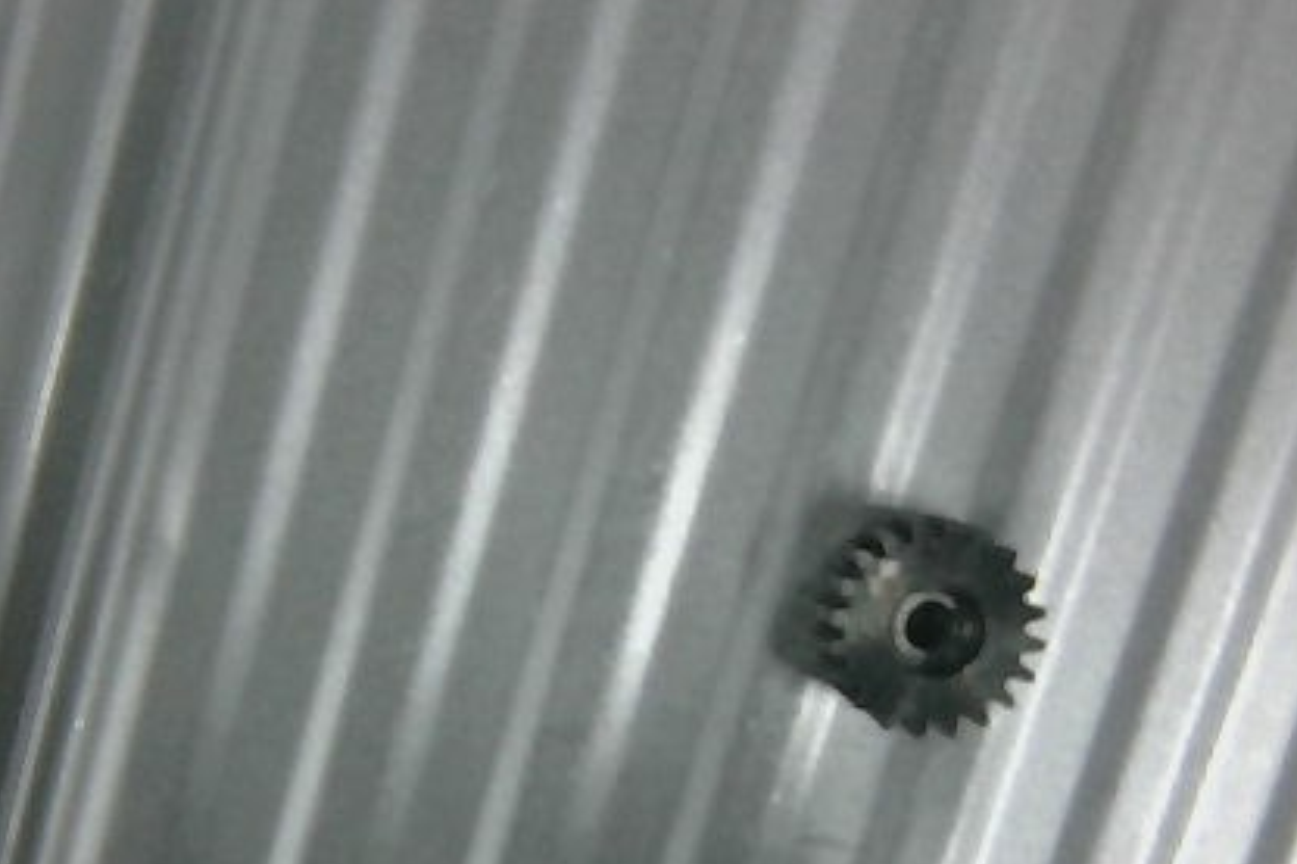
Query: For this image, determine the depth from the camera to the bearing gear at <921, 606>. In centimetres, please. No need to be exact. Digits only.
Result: 14
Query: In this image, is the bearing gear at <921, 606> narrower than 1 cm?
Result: No
